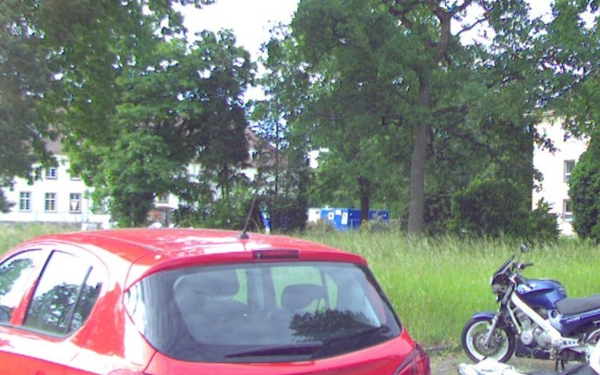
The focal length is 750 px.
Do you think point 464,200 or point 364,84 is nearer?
point 364,84

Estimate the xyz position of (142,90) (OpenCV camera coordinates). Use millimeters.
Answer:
(-10310, -6154, 51450)

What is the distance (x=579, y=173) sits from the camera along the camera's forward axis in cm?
5122

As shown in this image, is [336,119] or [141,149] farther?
[141,149]

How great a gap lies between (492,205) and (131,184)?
79.9 feet

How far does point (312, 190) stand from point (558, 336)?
1828 inches

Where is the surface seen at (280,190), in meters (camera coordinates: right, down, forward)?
(-1.23, 0.19, 51.78)

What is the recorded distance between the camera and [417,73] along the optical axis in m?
25.4

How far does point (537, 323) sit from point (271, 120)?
44.5m

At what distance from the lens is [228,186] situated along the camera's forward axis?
52.8 metres

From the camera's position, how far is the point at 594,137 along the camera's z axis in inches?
1371

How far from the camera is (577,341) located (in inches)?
272

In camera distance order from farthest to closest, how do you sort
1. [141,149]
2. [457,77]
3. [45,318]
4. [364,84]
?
1. [141,149]
2. [364,84]
3. [457,77]
4. [45,318]

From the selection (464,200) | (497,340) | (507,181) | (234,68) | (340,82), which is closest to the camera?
(497,340)

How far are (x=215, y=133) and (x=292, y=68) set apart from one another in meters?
23.3

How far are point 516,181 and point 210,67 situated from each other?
2810 centimetres

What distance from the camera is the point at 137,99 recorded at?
5203 cm

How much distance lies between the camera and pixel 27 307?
3882mm

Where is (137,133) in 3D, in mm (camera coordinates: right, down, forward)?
(-10152, -3200, 48894)

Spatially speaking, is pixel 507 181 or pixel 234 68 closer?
pixel 507 181

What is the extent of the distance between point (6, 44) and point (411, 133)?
19184mm

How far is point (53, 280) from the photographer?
3650 mm

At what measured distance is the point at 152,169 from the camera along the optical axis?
48.2 meters
